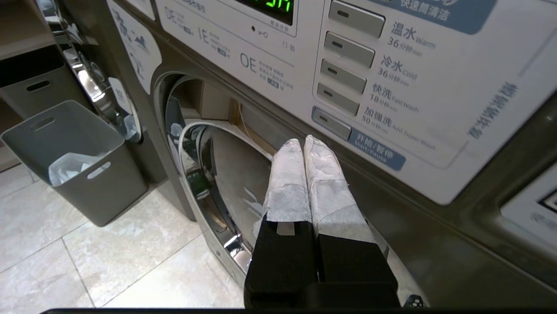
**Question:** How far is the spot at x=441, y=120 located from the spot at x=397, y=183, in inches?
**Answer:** 2.0in

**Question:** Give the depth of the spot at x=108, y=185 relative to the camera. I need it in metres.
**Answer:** 0.989m

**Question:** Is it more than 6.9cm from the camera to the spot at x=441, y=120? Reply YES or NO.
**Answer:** YES

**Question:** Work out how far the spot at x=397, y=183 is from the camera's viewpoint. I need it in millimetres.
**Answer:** 167mm

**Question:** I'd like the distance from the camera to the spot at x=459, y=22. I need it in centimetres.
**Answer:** 10.2cm

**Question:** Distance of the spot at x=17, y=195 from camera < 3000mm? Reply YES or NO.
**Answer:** YES

